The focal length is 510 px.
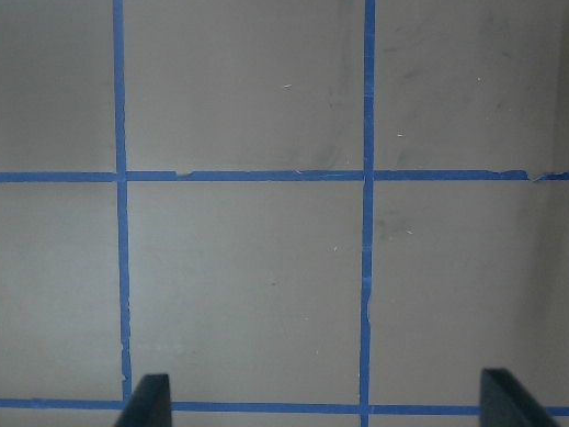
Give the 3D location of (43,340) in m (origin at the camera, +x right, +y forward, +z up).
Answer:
(-0.250, 0.531, -0.132)

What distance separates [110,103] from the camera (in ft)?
1.64

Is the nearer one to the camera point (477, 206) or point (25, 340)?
point (477, 206)

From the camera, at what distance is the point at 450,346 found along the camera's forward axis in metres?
0.51

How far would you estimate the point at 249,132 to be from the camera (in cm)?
49.7

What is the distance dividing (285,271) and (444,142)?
200mm

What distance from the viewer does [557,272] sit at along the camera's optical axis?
50.1 centimetres

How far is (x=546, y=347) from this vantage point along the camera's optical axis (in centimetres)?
51.0

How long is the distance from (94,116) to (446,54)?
1.139 feet

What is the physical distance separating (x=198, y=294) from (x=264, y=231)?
0.308 ft

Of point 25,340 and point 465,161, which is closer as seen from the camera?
point 465,161

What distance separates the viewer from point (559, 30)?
47.3cm

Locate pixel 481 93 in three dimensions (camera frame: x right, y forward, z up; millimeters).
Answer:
(189, 483, 114)

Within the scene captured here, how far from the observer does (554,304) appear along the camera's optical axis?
1.656 feet

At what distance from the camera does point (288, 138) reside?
0.50m

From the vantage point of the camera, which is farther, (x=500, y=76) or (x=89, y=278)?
(x=89, y=278)

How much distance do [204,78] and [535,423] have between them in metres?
0.44

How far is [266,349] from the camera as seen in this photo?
0.52 m

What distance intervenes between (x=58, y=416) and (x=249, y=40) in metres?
0.43

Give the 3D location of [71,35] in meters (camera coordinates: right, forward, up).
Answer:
(-0.208, 0.492, 0.174)

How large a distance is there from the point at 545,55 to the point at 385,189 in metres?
0.20
